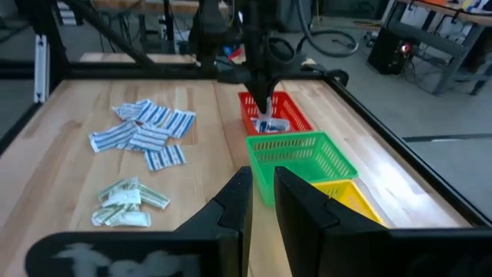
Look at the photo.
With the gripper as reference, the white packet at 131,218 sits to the left.
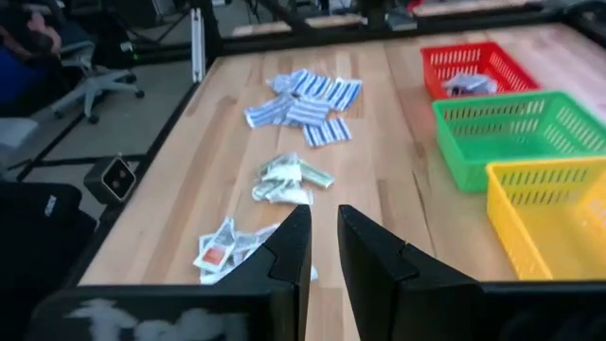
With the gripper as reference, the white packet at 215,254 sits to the left.
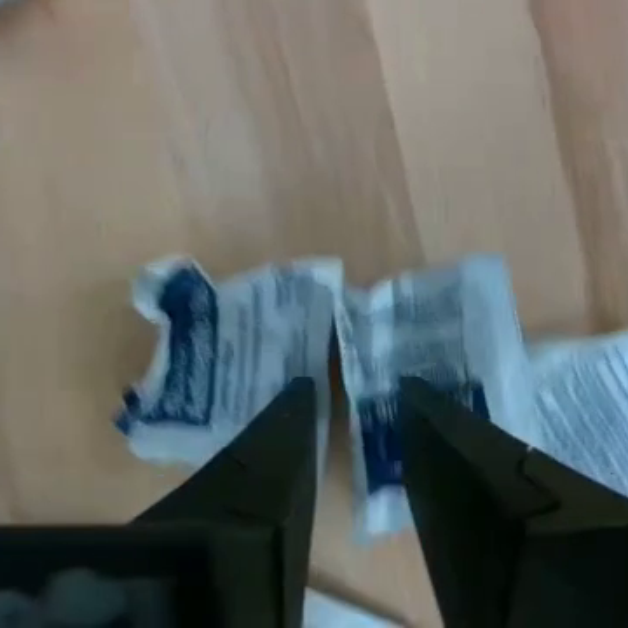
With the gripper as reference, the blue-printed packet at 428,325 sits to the right.
